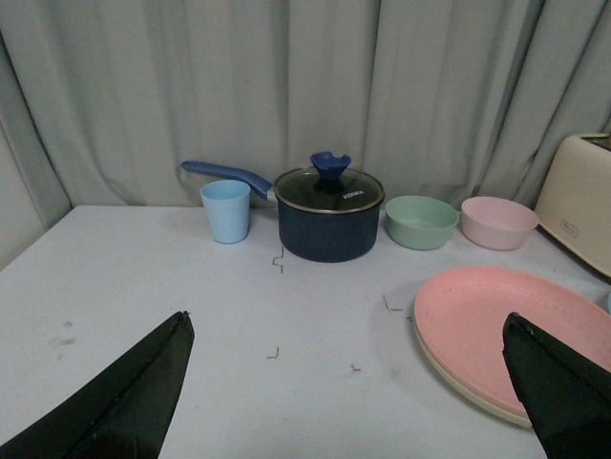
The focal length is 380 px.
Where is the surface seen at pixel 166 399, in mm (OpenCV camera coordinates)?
(-32, 38, 87)

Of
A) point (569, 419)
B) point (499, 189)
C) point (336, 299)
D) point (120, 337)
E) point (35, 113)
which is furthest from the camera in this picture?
point (499, 189)

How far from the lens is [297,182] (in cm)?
58.7

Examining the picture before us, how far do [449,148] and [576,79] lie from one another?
0.20 m

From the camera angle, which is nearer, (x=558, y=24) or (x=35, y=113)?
(x=558, y=24)

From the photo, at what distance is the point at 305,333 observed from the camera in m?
0.45

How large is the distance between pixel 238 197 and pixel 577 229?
531mm

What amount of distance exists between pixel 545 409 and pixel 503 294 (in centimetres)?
45.6

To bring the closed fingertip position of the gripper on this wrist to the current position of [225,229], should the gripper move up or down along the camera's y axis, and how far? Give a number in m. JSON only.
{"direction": "up", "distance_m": 0.031}

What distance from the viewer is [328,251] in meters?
0.56

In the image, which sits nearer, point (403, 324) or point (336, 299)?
point (403, 324)

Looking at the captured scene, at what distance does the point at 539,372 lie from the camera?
0.09 meters

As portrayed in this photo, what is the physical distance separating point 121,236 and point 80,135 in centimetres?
17.6

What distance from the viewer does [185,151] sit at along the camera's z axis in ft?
2.10

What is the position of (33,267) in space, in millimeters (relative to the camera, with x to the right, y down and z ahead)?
(-396, 47, 551)

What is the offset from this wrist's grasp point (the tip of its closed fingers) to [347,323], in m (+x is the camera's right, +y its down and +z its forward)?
(0.042, 0.086, 0.360)

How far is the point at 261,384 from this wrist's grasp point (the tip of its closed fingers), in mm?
316

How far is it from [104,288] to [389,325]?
1.253ft

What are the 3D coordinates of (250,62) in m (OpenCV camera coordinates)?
(-0.079, -0.250, 0.551)

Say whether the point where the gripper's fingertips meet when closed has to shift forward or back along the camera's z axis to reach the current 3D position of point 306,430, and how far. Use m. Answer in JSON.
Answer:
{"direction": "forward", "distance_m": 0.241}

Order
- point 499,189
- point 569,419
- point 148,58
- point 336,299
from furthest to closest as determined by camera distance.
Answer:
1. point 499,189
2. point 148,58
3. point 336,299
4. point 569,419

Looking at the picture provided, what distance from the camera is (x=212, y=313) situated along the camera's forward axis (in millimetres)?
477

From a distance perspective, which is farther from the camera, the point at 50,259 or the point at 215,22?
the point at 50,259

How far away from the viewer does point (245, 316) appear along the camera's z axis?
472 mm

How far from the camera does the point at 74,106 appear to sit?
58.6cm

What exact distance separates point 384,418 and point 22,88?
67.6cm

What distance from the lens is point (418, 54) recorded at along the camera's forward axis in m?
0.54
